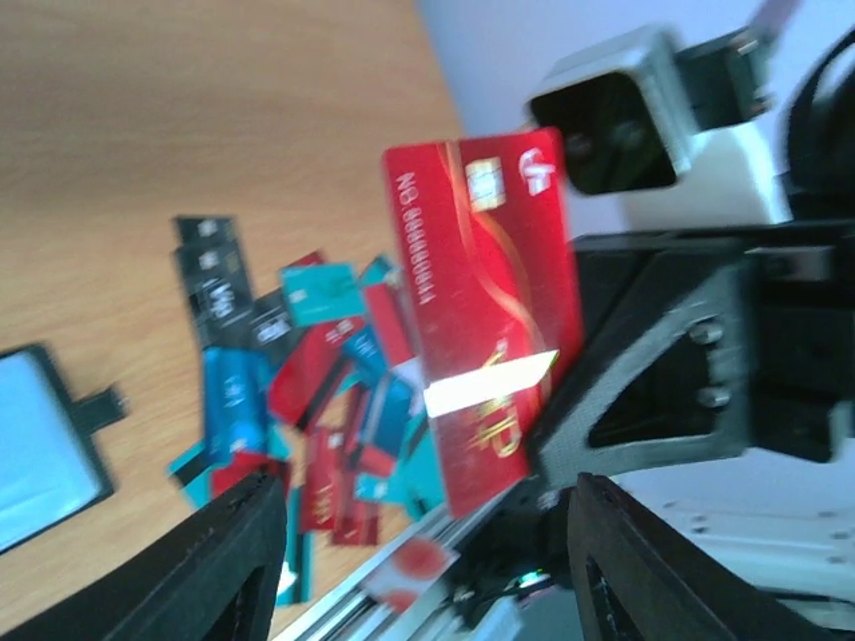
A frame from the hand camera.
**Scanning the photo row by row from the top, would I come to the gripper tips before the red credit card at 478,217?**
Nope

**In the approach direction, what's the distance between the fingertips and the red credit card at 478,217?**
4.8 cm

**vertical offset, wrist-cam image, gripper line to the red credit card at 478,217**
4.0 cm up

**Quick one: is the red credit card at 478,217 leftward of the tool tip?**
Nope

